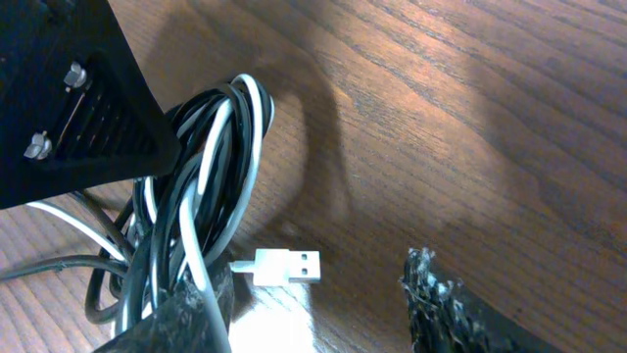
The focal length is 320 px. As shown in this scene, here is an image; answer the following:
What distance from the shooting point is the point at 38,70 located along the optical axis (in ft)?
0.252

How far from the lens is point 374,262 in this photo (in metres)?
0.126

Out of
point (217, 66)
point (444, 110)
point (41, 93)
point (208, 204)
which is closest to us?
point (41, 93)

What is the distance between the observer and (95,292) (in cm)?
14.8

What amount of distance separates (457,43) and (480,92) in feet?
0.083

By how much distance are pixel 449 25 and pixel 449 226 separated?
89 mm

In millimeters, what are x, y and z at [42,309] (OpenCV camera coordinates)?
(-130, 65, 153)

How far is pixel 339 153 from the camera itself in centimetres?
13.9

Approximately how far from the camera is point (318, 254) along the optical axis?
131 millimetres

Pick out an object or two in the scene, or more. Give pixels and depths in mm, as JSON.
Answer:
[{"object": "white plug", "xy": [286, 265], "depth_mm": 124}]

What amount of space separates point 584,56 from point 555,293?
3.72 inches

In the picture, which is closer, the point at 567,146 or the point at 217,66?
the point at 567,146

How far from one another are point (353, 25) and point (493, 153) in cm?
8.6

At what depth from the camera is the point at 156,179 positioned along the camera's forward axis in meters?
0.134

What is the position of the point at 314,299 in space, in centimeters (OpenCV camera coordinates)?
(0.2, 5.0, 12.8)

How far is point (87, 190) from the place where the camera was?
163mm

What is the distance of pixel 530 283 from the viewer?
114 millimetres

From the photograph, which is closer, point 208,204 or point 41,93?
point 41,93
